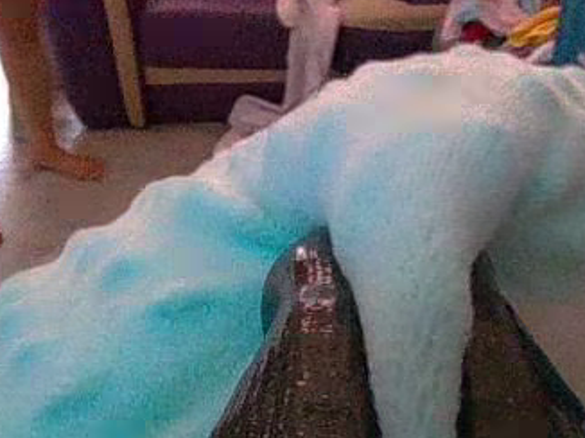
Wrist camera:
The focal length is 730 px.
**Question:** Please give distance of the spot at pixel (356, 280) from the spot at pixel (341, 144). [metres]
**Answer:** Close to 0.029 meters.

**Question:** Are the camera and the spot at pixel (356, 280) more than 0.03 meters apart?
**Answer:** Yep

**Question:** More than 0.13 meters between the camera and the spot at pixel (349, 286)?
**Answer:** Nope

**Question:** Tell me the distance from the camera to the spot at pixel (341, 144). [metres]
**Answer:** Roughly 0.097 meters from the viewpoint.

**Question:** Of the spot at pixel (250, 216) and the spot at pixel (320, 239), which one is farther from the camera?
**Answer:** Looks like the spot at pixel (250, 216).

